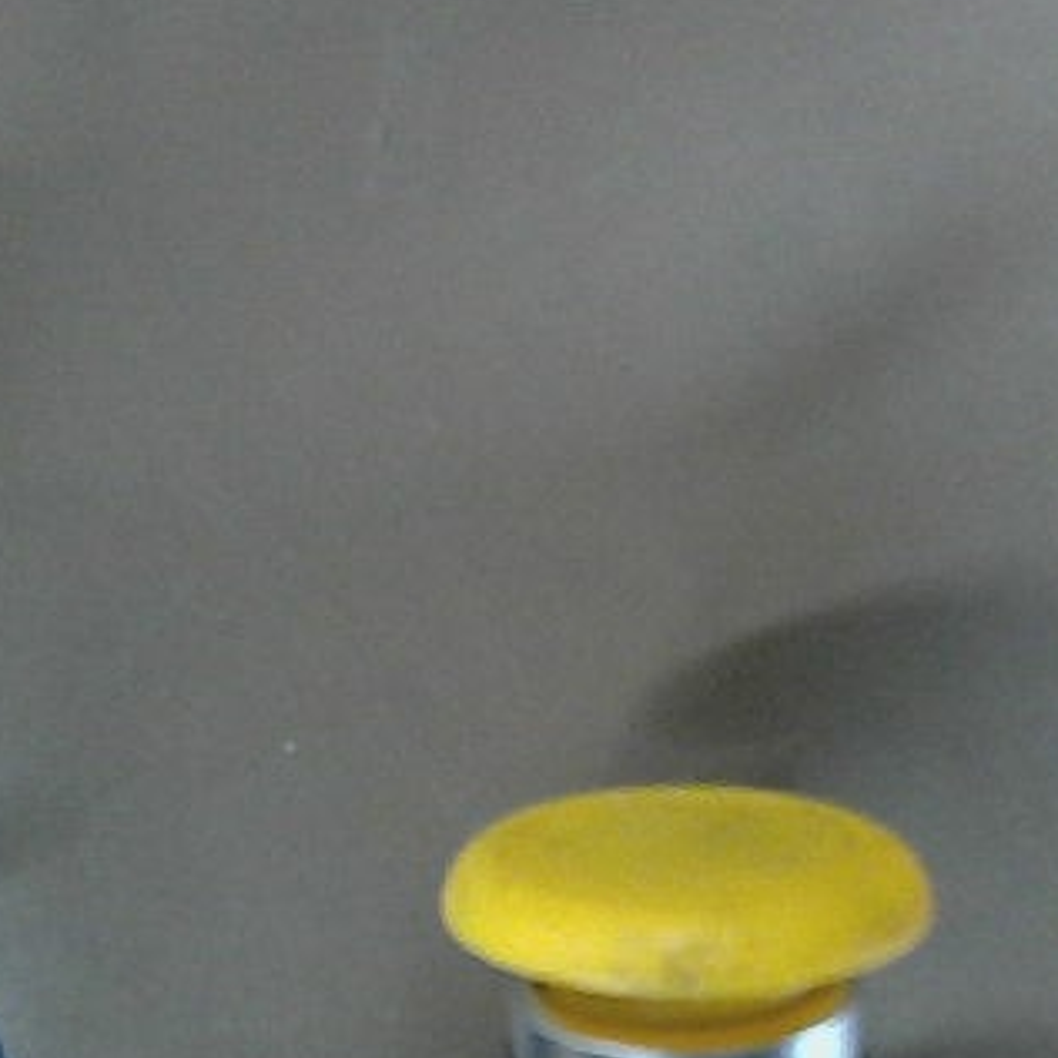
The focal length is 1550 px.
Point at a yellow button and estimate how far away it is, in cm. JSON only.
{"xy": [704, 905], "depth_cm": 12.5}
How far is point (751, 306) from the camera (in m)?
0.16
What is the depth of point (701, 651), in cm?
16.0
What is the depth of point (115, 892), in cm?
15.8
